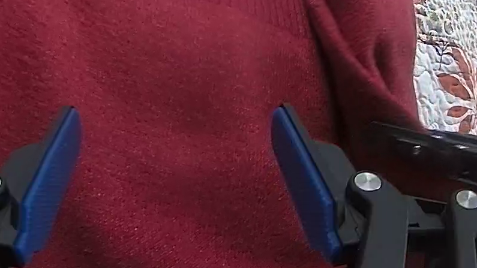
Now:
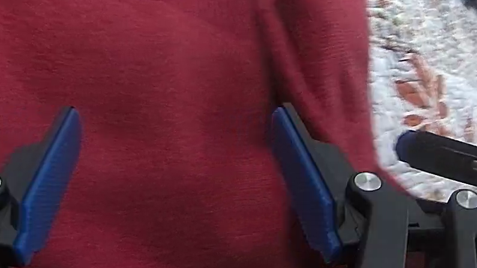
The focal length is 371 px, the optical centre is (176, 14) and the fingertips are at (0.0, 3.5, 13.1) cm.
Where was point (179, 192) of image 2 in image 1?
[251, 181]
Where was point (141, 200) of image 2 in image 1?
[217, 190]
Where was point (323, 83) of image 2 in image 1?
[375, 74]
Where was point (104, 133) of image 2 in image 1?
[180, 129]
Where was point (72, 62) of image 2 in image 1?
[146, 64]
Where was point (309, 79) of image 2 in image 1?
[363, 71]
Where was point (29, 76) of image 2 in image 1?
[107, 78]
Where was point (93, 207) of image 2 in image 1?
[171, 199]
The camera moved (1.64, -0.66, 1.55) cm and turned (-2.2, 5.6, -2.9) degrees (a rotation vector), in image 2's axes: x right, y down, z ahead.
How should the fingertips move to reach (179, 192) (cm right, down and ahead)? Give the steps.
In image 1: (251, 181)
Lens distortion: large, but it has little effect on this depth
Without the rotation = (251, 181) rotated by (2.2, -5.6, 2.9) degrees = (205, 165)
Parallax in y = 165 - 192 = -27 px
Pixels from centre = 165 - 14 = 151 px
Depth = (focal length * move down - pixels from centre * move ahead) / parallax = (371 * (-0.66) - 151 * 1.55) / (-27) = (-244.86 - 234.05) / (-27) = -478.91 / (-27) = 17.7 cm
Right of the camera: about 0.2 cm
Down from the camera: about 9.2 cm
Offset = (right, down, depth) - fingertips = (0.2, 9.2, 17.7) - (0.0, 3.5, 13.1) = (0.2, 5.7, 4.6) cm
Between the fingers? no
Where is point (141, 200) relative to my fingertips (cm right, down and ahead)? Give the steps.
In image 1: (217, 190)
Lens distortion: too large to triangulate
Depth by eye: about 16.3 cm
Right of the camera: about -1.7 cm
Down from the camera: about 9.0 cm
Offset = (right, down, depth) - fingertips = (-1.7, 9.0, 16.3) - (0.0, 3.5, 13.1) = (-1.7, 5.5, 3.2) cm
Between the fingers? no
